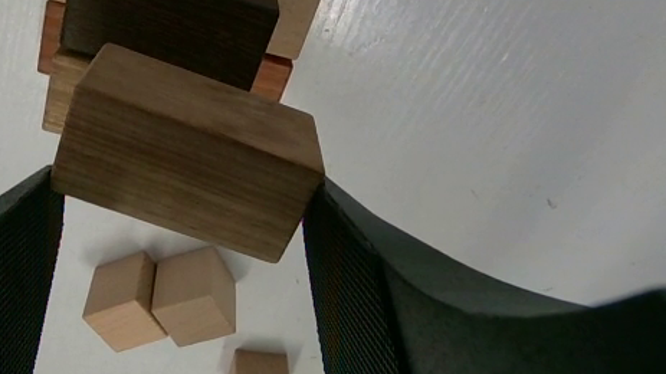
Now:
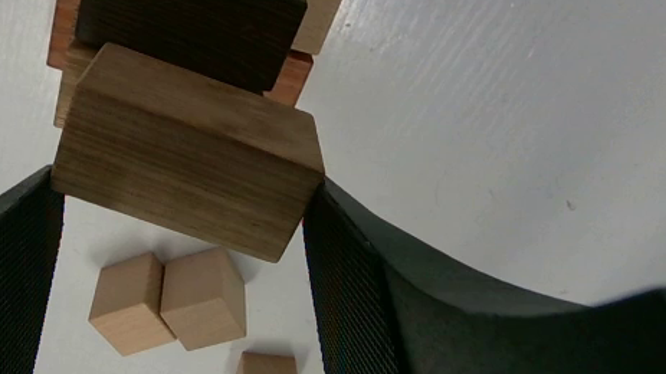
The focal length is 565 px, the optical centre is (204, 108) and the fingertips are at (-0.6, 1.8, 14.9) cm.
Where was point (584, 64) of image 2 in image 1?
[557, 66]
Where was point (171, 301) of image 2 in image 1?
[162, 299]
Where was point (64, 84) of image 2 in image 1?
[51, 89]
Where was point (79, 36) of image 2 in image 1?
[64, 44]
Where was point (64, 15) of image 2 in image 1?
[51, 23]
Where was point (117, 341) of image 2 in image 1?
[110, 338]
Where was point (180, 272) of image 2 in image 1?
[171, 270]
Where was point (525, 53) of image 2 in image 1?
[499, 57]
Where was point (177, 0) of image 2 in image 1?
[155, 9]
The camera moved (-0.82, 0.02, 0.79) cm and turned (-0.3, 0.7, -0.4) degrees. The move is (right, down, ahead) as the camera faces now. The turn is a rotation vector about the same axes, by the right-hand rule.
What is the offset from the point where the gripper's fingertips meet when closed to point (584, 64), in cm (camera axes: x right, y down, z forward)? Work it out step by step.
Same point in image 1: (557, 66)
Lens distortion: small
With the camera's turn undone = (557, 66) rotated by (0.3, -0.7, 0.4) degrees = (548, 66)
Shift in x = 548 - 584 = -36 px
Pixels from centre = 548 - 204 = 344 px
Depth = (focal length * move right - pixels from centre * move ahead) / shift = (565 * (-0.82) - 344 * 0.79) / (-36) = (-463.3 - 271.76) / (-36) = -735.06 / (-36) = 20.4 cm
Right of the camera ~ 13.9 cm
Down from the camera ~ -1.6 cm
Offset = (right, down, depth) - fingertips = (13.9, -1.6, 20.4) - (-0.6, 1.8, 14.9) = (14.5, -3.4, 5.5) cm
Would closing now pinch that exact spot? no
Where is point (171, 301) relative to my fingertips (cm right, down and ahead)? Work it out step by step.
Same point in image 1: (162, 299)
Lens distortion: small
With the camera's turn undone = (162, 299) rotated by (0.3, -0.7, 0.4) degrees = (154, 296)
Shift in x = 154 - 171 = -17 px
Pixels from centre = 154 - 204 = -50 px
Depth = (focal length * move right - pixels from centre * move ahead) / shift = (565 * (-0.82) - (-50) * 0.79) / (-17) = (-463.3 - (-39.5)) / (-17) = -423.8 / (-17) = 24.9 cm
Right of the camera = (x - centre x) * depth / focal length = (171 - 204) * 24.9 / 565 = -1.5 cm
Down from the camera = (y - centre y) * depth / focal length = (301 - 108) * 24.9 / 565 = 8.5 cm
Offset = (right, down, depth) - fingertips = (-1.5, 8.5, 24.9) - (-0.6, 1.8, 14.9) = (-0.9, 6.7, 10.0) cm
Would closing now pinch that exact spot? no
